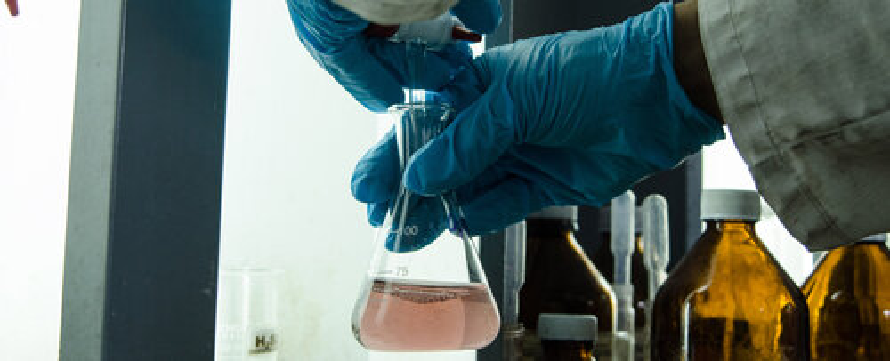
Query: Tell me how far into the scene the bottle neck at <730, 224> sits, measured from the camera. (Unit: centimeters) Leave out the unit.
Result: 73.5
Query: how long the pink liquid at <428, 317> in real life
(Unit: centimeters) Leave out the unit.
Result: 6.2
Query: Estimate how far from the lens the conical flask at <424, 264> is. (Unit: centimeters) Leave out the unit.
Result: 58.7
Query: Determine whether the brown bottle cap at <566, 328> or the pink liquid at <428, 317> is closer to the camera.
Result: pink liquid
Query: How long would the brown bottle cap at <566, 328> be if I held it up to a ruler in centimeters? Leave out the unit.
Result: 3.5
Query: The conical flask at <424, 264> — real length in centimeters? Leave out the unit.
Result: 11.5
